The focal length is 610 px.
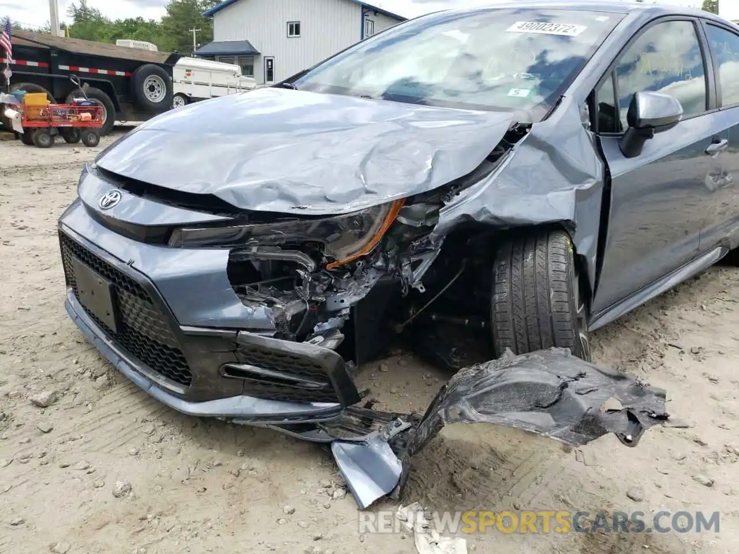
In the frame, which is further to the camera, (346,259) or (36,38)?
(36,38)

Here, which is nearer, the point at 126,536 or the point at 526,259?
the point at 126,536

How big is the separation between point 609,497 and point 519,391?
0.61 metres

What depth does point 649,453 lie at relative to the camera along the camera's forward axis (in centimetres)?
233

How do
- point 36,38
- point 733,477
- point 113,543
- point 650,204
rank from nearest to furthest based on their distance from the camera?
point 113,543 → point 733,477 → point 650,204 → point 36,38

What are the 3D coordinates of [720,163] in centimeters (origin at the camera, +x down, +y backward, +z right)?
(-61, -328, 188)

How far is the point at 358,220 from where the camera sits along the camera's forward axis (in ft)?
6.64

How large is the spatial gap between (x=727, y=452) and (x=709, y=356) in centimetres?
93

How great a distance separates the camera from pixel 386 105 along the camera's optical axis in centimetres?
256

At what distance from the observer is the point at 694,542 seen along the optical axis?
1.91 meters

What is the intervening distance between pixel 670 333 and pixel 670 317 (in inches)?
11.1

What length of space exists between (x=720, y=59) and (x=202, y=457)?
3469mm

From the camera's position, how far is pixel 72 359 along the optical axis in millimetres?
2764

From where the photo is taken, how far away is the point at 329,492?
202cm

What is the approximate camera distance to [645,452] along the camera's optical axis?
92.2 inches

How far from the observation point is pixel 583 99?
246 centimetres

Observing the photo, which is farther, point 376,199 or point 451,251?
point 451,251

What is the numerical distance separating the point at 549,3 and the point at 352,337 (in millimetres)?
2079

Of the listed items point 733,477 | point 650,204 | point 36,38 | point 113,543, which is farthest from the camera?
point 36,38

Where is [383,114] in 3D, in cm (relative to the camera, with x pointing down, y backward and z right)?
(-64, -243, 6)

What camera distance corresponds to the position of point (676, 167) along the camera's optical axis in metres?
2.87

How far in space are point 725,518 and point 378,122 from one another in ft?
5.95

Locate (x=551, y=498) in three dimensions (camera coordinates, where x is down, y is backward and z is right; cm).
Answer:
(74, -205, 61)
